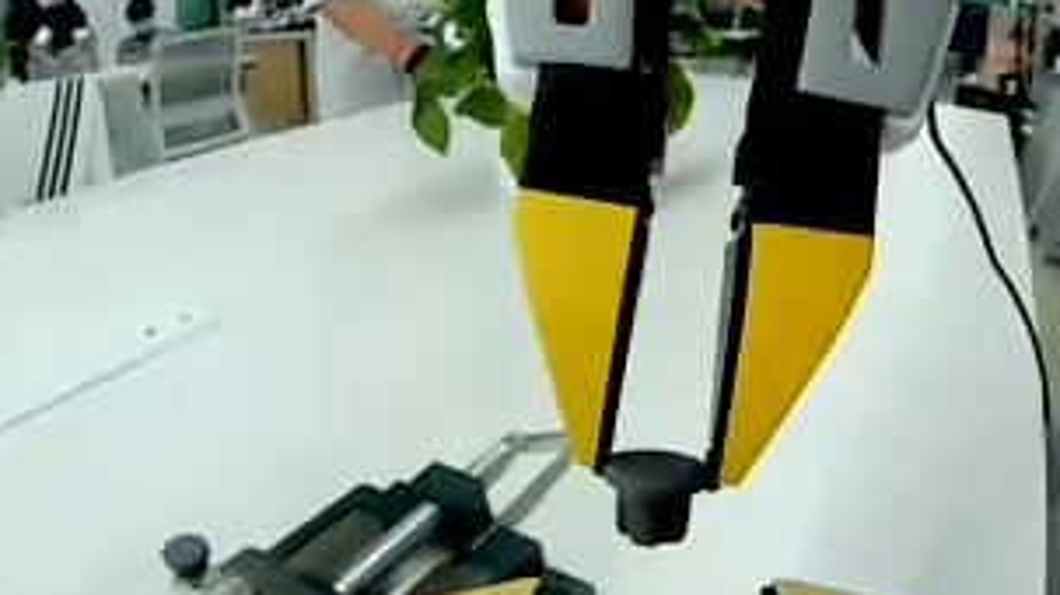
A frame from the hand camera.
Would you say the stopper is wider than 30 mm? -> Nope.
